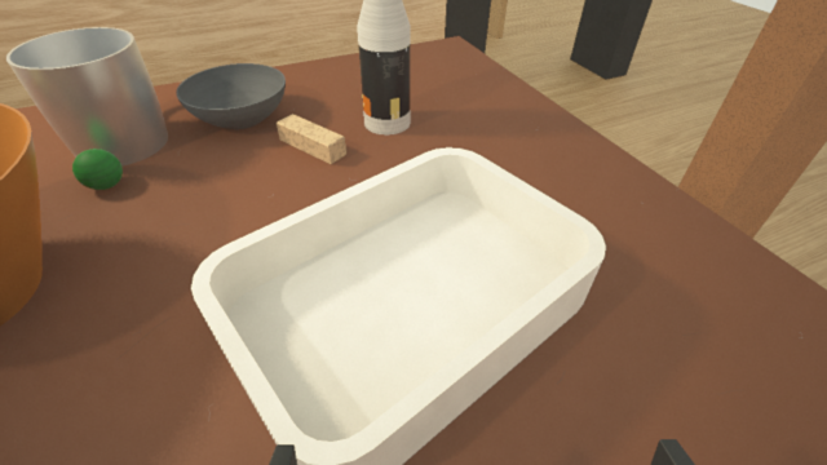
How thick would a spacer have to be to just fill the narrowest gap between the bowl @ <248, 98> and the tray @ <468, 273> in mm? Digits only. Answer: 154
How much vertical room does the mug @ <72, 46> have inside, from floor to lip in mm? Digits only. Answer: 82
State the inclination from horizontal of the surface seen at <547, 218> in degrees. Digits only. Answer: 90
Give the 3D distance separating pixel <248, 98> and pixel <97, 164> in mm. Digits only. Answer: 157
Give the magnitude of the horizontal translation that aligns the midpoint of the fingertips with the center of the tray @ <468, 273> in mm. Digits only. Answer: 124
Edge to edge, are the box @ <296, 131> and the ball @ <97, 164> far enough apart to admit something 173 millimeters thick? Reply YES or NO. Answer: NO
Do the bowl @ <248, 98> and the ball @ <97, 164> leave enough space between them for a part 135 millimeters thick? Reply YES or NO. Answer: NO
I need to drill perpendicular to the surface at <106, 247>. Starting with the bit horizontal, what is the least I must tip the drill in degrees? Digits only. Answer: 90
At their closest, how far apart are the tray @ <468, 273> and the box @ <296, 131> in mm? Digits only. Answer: 83
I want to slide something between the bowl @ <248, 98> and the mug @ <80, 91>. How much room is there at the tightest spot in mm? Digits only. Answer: 15
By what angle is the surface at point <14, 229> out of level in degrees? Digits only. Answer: 67
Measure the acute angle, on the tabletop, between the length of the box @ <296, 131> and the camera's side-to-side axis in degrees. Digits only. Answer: 37
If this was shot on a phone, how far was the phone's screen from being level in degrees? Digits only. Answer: 46
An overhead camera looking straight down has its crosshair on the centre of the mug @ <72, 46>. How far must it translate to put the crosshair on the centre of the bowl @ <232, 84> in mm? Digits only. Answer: 102
